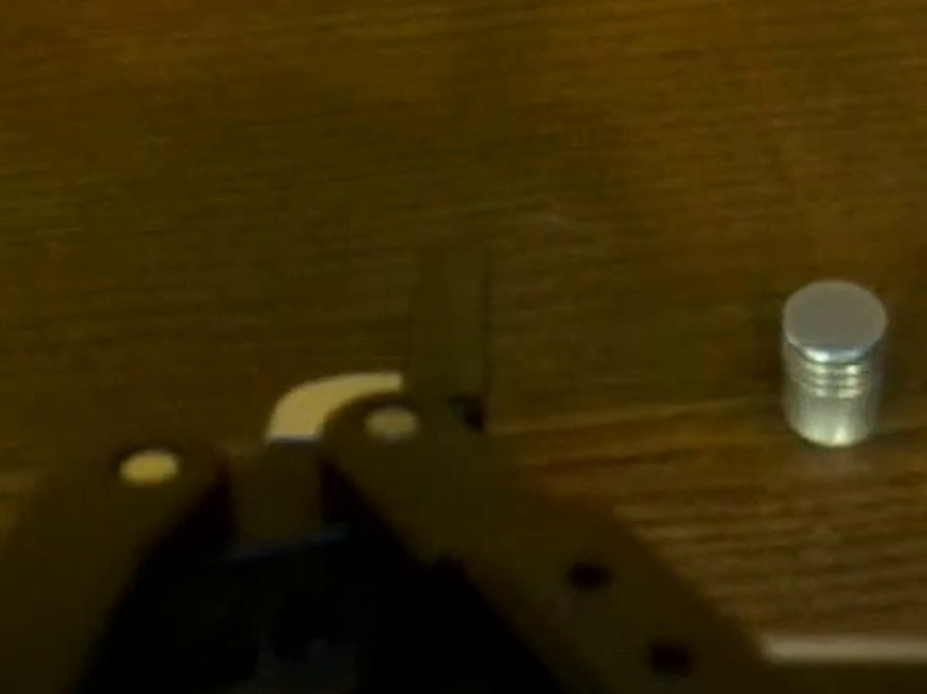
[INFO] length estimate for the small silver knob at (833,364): 2.0 cm
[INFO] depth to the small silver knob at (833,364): 17.3 cm
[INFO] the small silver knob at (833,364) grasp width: 1.2 cm
